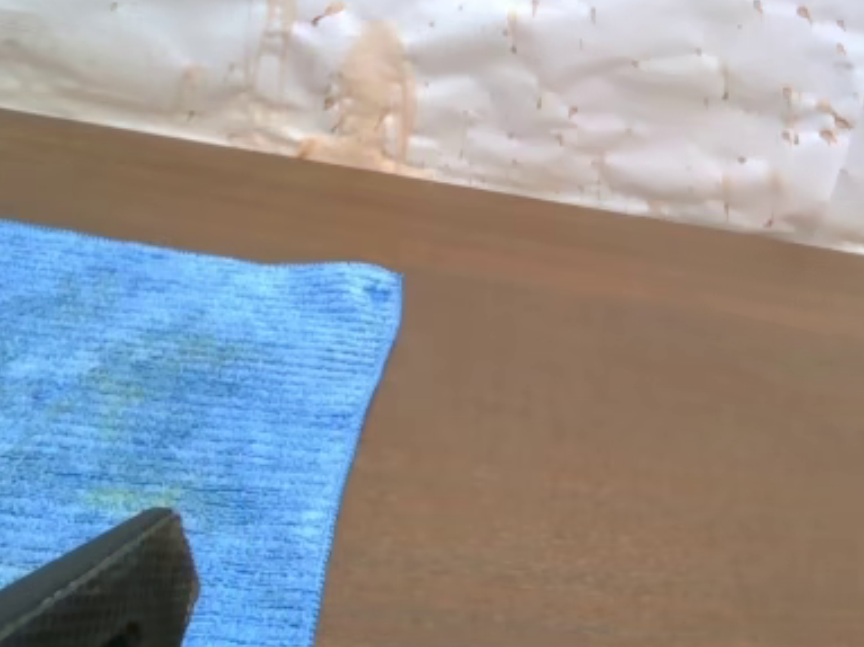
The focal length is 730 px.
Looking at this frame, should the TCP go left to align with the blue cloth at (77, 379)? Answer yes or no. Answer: Yes
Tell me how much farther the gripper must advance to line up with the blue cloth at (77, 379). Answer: 20.1 cm
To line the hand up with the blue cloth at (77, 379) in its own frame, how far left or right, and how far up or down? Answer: Left by 22.4 cm / down by 11.9 cm
